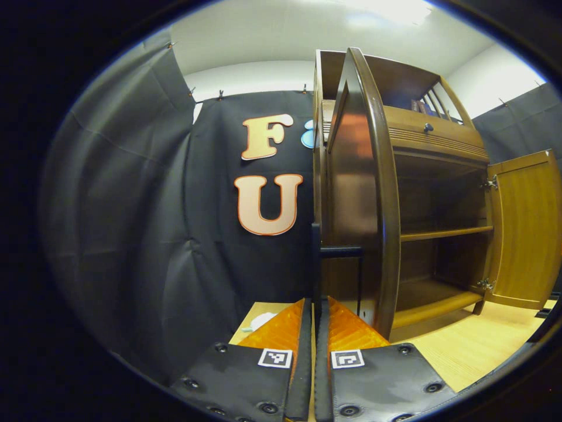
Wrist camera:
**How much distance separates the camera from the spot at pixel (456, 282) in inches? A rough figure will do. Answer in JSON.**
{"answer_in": 17}

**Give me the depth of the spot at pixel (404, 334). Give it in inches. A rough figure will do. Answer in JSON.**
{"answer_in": 13}

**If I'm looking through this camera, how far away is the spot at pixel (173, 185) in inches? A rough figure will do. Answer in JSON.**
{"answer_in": 32}

